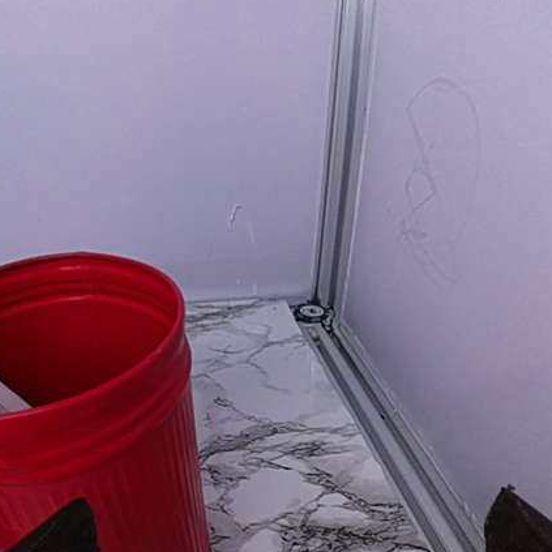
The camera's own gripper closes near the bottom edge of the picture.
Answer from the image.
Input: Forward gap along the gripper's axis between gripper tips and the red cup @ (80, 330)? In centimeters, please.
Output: 11
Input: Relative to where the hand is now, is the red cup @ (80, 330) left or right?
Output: left
